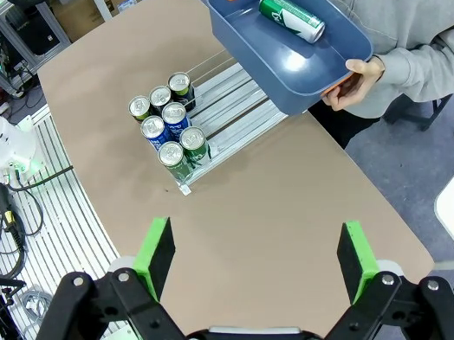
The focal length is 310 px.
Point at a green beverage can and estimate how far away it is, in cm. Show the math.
Location: (194, 143)
Opposite edges: (184, 152), (206, 141)
Span in the image = √((206 − 184)² + (152 − 141)²) = 25 px
Actual span ≈ 4.9 cm
Distance = focal length × actual span ÷ span in the image = 310 × 4.9 ÷ 25 = 60.8 cm
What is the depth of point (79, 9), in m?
1.753
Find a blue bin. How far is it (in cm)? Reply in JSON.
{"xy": [295, 71], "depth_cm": 58.3}
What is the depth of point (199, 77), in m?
0.843
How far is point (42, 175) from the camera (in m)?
0.876
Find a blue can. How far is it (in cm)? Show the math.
Location: (175, 117)
Opposite edges: (166, 126), (186, 115)
Span in the image = √((186 − 166)² + (126 − 115)²) = 23 px
Actual span ≈ 4.7 cm
Distance = focal length × actual span ÷ span in the image = 310 × 4.7 ÷ 23 = 63.3 cm
